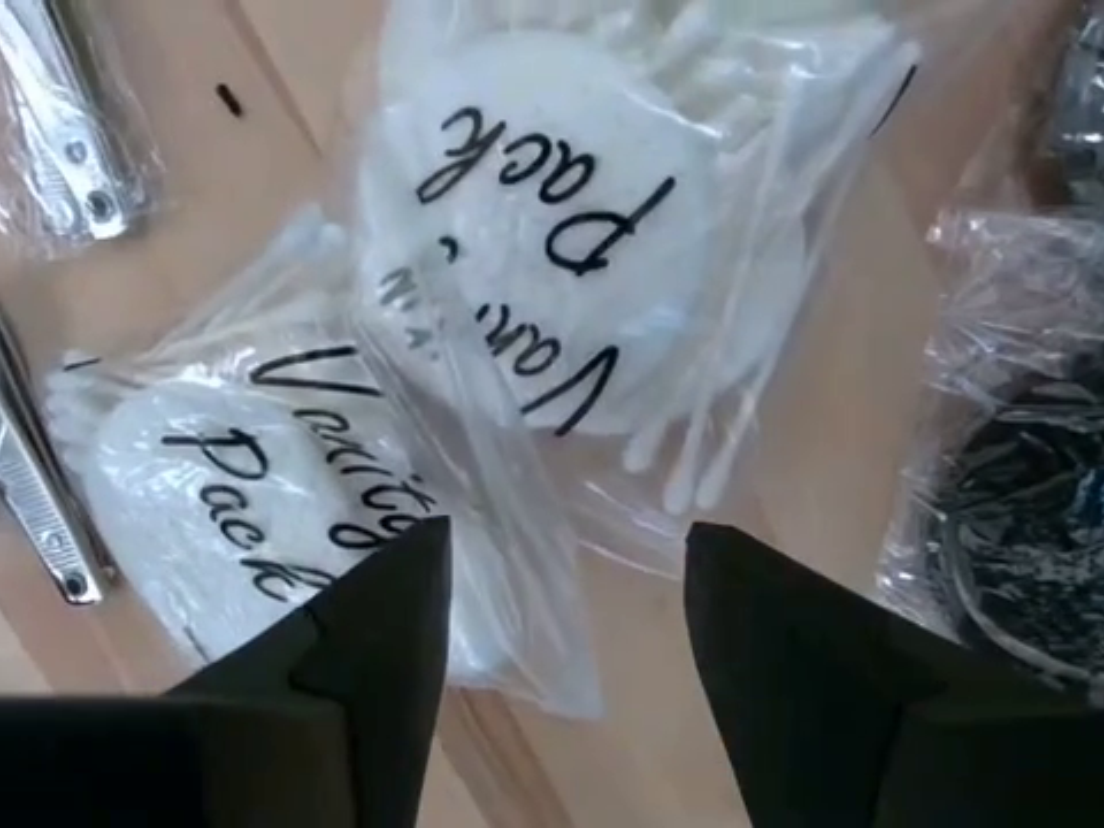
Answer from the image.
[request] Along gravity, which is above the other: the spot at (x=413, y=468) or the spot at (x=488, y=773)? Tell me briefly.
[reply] Of the spot at (x=413, y=468) and the spot at (x=488, y=773), the spot at (x=413, y=468) is higher.
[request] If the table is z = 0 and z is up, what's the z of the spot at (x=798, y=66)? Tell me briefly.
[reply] The spot at (x=798, y=66) is 25 mm above the table.
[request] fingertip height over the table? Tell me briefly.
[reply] The tool tip's height over the table is 40 mm.
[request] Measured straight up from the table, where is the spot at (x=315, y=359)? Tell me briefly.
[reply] Relative to the table, the height of the spot at (x=315, y=359) is 28 mm.
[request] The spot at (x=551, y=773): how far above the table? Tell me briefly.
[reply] Measured up from the table, the spot at (x=551, y=773) is at 0 mm.
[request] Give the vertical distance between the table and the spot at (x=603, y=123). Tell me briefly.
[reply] Relative to the table, the height of the spot at (x=603, y=123) is 31 mm.
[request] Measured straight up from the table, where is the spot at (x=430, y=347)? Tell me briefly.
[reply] Relative to the table, the height of the spot at (x=430, y=347) is 27 mm.
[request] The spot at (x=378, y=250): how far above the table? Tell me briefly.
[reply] Measured up from the table, the spot at (x=378, y=250) is at 24 mm.
